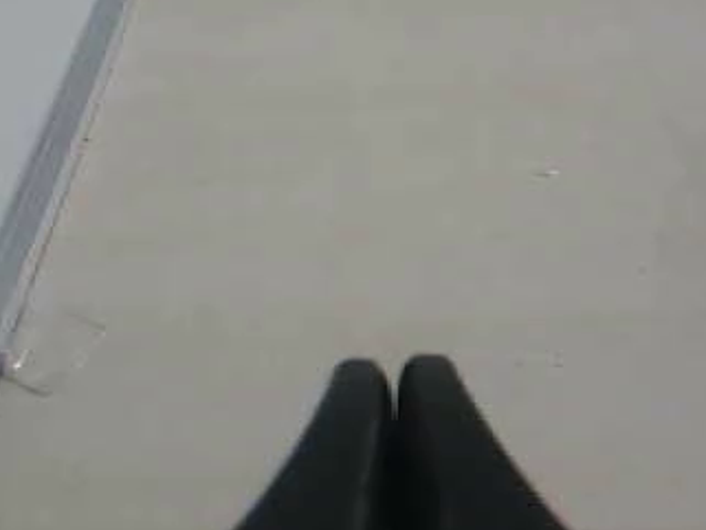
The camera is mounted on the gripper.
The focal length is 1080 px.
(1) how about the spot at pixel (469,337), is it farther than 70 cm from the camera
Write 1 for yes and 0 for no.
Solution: 0
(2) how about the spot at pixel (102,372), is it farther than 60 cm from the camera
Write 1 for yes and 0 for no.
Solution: 0
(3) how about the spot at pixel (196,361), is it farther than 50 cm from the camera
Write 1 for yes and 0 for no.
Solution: 0
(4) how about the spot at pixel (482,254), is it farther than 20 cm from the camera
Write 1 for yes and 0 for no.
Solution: 1
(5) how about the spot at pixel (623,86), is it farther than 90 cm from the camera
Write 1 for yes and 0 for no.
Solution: 0
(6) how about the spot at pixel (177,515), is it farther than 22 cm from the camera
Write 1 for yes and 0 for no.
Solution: 1
